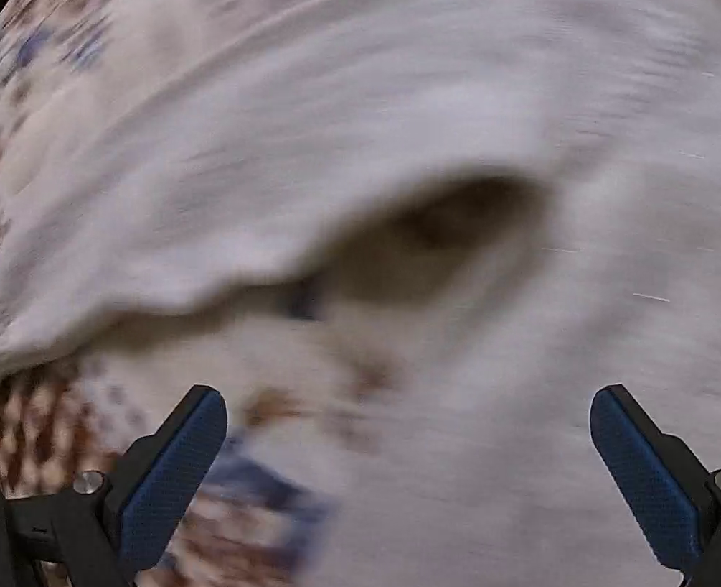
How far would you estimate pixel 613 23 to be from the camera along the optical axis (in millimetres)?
190

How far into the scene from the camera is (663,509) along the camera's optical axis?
0.07 m

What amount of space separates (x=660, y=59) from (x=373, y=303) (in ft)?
0.72

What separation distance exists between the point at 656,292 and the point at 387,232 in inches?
5.51

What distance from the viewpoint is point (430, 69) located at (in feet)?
0.70

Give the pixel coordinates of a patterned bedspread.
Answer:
[23, 438]

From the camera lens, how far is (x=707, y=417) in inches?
6.28

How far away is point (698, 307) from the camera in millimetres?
173

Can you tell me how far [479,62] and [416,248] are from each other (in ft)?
0.36

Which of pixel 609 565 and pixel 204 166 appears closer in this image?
pixel 609 565

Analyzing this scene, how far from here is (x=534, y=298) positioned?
190mm

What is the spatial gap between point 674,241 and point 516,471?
0.459 feet

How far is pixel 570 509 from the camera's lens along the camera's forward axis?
0.560 feet

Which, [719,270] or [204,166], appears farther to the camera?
[204,166]

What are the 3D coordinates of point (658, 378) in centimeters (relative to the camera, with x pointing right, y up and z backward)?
(14.3, -4.5, -17.3)

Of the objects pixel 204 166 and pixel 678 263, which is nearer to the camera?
pixel 678 263

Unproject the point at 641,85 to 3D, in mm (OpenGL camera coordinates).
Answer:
(156, 115, -187)

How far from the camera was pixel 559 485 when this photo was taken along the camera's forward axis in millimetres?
175

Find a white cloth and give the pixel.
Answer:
(476, 115)
